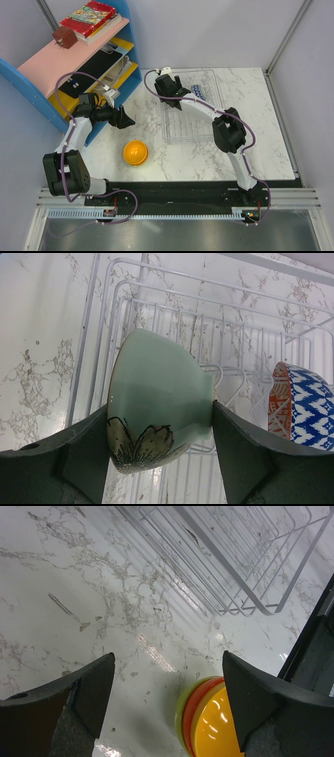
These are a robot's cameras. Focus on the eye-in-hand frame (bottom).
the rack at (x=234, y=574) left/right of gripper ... Right
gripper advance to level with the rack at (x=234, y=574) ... 12.6 centimeters
